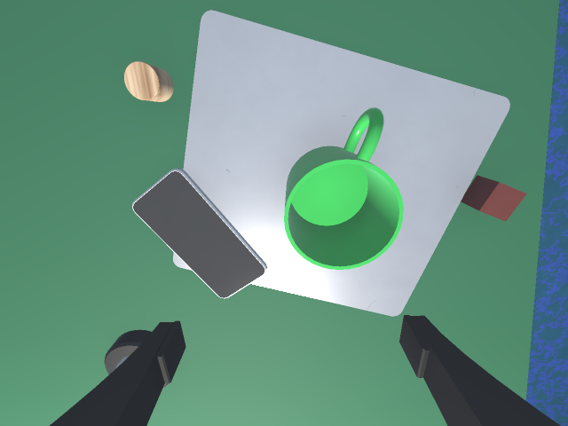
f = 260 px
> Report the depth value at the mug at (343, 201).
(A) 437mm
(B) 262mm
(B) 262mm
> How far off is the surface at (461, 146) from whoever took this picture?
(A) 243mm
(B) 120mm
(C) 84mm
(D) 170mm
(A) 243mm
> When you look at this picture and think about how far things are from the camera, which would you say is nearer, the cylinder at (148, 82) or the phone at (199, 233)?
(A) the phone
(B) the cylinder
(B) the cylinder
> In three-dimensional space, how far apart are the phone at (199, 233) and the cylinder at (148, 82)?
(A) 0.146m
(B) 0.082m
(A) 0.146m
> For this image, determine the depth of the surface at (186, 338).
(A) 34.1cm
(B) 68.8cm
(A) 34.1cm
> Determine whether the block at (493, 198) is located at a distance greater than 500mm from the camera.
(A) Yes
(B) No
(B) No
